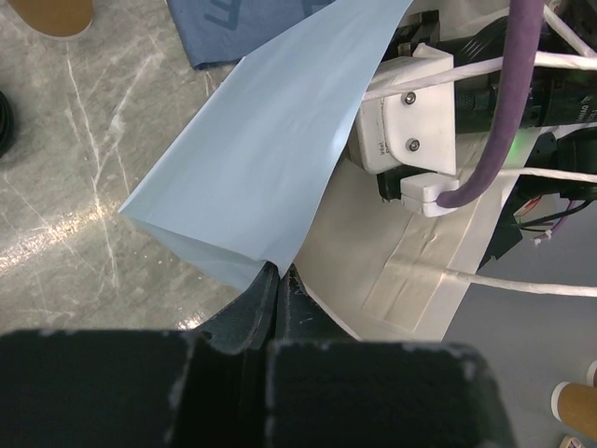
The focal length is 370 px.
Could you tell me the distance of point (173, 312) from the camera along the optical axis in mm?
384

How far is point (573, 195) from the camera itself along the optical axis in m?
0.477

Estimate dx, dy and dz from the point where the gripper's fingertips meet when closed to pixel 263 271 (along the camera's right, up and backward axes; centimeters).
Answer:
(-0.6, 0.2, 2.0)

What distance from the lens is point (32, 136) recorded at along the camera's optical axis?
0.347 m

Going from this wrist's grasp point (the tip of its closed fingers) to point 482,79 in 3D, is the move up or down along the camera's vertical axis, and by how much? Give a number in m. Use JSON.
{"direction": "up", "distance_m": 0.097}

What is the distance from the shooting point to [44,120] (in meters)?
0.351

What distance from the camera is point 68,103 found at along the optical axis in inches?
14.12

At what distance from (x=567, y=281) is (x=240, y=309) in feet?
2.244

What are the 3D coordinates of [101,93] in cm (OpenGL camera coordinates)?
(-20.0, 13.5, -36.9)

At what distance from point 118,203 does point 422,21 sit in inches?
12.45

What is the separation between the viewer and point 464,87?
0.198 m

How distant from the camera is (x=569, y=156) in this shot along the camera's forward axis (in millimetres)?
457

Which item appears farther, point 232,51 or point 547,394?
point 547,394

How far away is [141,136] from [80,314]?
0.617 feet

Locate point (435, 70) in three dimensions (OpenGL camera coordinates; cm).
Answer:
(5.6, 6.4, -14.8)

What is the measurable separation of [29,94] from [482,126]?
1.300 feet

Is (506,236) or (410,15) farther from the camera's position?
(506,236)

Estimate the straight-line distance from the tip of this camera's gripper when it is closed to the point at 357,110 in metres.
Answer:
0.073

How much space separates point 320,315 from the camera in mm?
90

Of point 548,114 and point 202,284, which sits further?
point 202,284

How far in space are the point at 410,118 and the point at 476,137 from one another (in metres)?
0.101

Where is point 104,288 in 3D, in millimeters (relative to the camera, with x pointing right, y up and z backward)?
(-192, -62, -363)

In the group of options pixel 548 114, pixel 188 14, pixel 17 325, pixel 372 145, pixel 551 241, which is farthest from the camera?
pixel 551 241

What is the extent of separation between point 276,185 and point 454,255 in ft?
0.397

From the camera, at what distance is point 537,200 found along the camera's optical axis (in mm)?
581

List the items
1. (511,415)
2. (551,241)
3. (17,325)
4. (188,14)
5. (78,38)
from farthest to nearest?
1. (551,241)
2. (511,415)
3. (188,14)
4. (78,38)
5. (17,325)

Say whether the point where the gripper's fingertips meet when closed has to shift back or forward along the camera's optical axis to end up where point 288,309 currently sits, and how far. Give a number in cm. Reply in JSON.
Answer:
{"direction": "back", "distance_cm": 5.6}
